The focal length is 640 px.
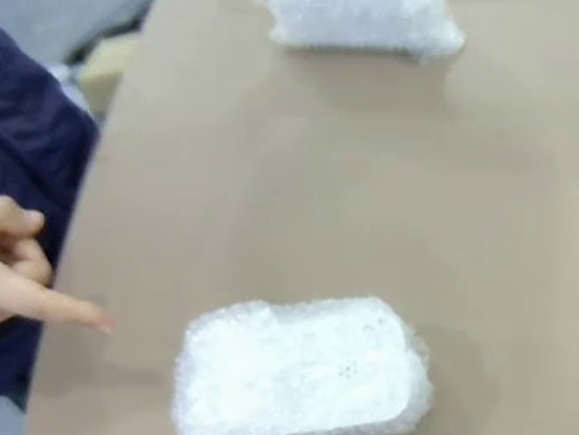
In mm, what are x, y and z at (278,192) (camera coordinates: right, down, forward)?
(-9, -21, 516)

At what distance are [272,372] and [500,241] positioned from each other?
197mm

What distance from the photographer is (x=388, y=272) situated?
454 mm

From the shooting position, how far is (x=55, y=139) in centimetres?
64.4

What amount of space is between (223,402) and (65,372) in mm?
185

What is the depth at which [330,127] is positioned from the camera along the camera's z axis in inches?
21.22

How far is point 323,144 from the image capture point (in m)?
0.531

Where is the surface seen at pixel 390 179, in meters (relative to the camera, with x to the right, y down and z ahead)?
(0.078, -0.030, 0.497)

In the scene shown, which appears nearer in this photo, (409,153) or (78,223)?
(409,153)

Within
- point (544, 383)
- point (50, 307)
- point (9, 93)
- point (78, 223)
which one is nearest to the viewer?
point (50, 307)

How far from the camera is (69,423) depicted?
454 mm

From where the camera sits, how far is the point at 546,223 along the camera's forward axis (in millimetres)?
445

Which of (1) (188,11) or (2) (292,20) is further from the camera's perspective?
(1) (188,11)

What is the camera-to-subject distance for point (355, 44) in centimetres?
57.0

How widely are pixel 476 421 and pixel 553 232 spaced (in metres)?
0.154

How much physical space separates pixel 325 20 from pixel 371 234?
206mm

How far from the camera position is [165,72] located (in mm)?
631

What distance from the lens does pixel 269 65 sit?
59.8 centimetres

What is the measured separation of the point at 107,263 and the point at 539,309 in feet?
1.127

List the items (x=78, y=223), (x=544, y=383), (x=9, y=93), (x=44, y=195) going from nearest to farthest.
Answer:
(x=544, y=383), (x=78, y=223), (x=9, y=93), (x=44, y=195)

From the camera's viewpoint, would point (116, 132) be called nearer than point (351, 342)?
No

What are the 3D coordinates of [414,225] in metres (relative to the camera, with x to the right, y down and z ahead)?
(0.093, 0.005, 0.469)

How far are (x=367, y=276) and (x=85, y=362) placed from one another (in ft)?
0.756
